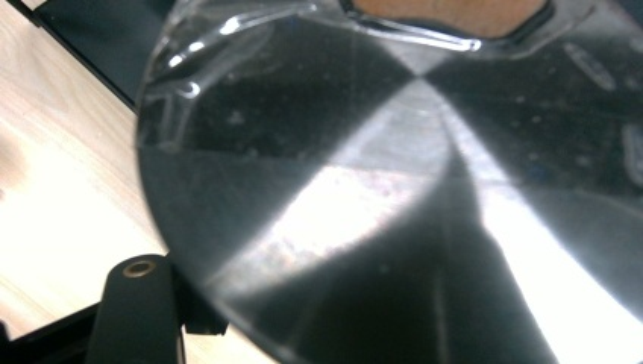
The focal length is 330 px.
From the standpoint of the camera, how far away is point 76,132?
0.423 meters

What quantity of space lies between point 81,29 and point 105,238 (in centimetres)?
27.5

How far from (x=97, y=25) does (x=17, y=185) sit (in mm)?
228

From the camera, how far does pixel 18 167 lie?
404mm

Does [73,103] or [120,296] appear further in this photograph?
[73,103]

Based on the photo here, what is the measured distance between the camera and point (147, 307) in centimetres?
6.7

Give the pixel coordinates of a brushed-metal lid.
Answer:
(395, 188)

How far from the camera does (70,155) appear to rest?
16.50 inches

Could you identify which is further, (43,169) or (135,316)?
(43,169)

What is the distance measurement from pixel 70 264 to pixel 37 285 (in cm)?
4.2

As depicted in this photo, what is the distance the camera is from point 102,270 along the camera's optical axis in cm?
42.1

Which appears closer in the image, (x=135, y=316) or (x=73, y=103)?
(x=135, y=316)

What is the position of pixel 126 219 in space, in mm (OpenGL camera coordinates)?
(-257, -50, -434)

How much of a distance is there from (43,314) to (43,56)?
0.325 meters

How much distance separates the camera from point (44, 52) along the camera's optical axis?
423mm

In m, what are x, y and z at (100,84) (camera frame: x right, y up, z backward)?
(-0.294, 0.130, -0.437)

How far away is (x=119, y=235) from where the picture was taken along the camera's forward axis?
430mm

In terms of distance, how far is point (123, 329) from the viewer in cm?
6.1
